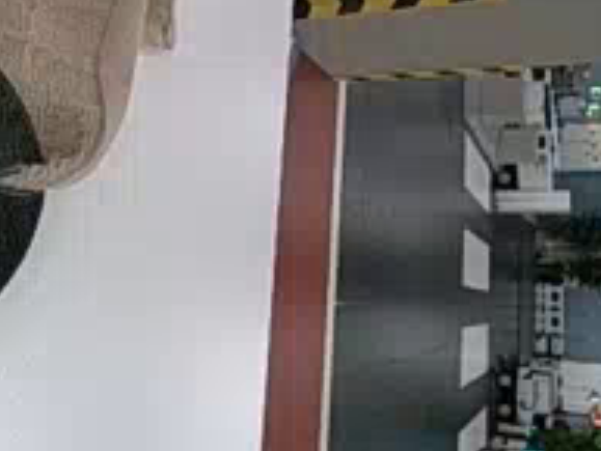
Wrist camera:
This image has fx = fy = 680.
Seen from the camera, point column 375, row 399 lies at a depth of 3.79 metres.
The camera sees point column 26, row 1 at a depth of 0.26 metres.
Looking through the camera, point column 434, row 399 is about 5.33 metres away.
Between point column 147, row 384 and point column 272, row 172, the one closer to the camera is point column 147, row 384.
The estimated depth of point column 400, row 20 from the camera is 2.30 metres.
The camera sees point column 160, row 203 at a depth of 0.36 metres.
